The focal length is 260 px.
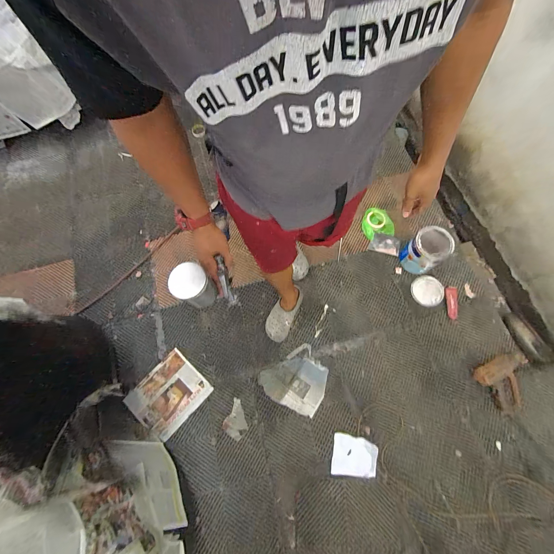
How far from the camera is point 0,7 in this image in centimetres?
109.1

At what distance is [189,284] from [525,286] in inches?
62.72

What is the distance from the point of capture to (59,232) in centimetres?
146.1

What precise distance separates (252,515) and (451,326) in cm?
120.7

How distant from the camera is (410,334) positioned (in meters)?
1.29

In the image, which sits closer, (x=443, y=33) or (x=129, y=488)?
(x=443, y=33)

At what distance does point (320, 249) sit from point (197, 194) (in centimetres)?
98.5

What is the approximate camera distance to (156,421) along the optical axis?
3.832 feet

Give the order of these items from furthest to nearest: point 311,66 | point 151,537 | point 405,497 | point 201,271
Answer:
point 405,497 > point 151,537 > point 201,271 > point 311,66

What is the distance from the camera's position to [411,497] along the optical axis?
3.477 ft

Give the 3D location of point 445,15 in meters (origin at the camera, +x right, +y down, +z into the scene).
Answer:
(0.145, -0.225, 0.224)

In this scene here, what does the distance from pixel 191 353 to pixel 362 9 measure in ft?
4.25

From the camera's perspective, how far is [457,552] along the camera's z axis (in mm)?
1010

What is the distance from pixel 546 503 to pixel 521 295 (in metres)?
0.88

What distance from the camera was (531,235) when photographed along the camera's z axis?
1151mm

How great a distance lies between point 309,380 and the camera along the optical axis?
1199 millimetres

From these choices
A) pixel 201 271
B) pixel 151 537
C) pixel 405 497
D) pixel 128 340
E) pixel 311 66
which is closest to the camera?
pixel 311 66

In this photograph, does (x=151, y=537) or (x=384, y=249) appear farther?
(x=384, y=249)

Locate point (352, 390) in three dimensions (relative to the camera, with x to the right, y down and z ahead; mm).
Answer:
(350, 525, 1205)

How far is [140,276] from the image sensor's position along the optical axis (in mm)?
1406

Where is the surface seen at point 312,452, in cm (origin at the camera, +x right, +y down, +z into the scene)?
(15.0, 74.7, 110.8)

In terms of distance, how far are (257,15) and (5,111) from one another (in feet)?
6.40

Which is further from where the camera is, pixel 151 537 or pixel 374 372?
pixel 374 372
